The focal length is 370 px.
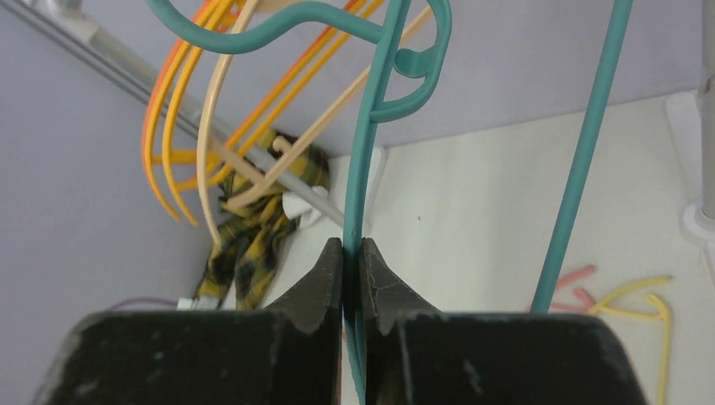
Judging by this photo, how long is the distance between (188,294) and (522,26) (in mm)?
861

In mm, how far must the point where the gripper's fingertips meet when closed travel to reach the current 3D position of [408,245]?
498

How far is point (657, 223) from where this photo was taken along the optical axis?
0.441 m

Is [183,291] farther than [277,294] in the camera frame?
Yes

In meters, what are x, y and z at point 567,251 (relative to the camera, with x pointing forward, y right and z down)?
(0.484, 0.284, 0.063)

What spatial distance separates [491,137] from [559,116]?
10.9cm

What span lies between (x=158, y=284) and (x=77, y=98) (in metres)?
0.416

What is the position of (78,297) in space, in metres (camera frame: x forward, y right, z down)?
(0.695, -0.533, 0.180)

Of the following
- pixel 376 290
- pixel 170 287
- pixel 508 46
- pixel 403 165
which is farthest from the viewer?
pixel 170 287

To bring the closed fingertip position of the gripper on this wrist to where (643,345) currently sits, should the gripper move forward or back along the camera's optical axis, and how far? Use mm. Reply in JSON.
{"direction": "forward", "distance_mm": 245}

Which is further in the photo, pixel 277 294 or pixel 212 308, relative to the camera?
pixel 212 308

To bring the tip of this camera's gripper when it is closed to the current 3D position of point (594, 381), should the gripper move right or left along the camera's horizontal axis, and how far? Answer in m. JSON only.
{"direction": "right", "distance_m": 0.022}

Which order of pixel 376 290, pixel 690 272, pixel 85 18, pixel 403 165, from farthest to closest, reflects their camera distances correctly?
pixel 403 165 > pixel 690 272 > pixel 85 18 > pixel 376 290

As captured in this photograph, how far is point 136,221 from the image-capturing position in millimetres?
784

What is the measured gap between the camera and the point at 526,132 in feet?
1.987

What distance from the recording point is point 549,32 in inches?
18.65

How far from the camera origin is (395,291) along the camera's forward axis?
8.9 cm

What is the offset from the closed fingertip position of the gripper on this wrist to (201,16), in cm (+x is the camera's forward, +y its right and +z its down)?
(14.0, -12.2, -16.7)

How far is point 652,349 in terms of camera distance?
0.389m

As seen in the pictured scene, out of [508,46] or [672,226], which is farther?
[508,46]

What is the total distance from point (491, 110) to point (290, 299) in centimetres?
61.3

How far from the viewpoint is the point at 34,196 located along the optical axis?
65.3 centimetres

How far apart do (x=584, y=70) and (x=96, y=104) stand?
882 millimetres

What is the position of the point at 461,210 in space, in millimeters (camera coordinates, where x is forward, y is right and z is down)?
(606, 176, 11)

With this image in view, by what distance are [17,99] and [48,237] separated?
0.250 metres

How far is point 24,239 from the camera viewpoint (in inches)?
25.10

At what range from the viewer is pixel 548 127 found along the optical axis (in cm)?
58.7
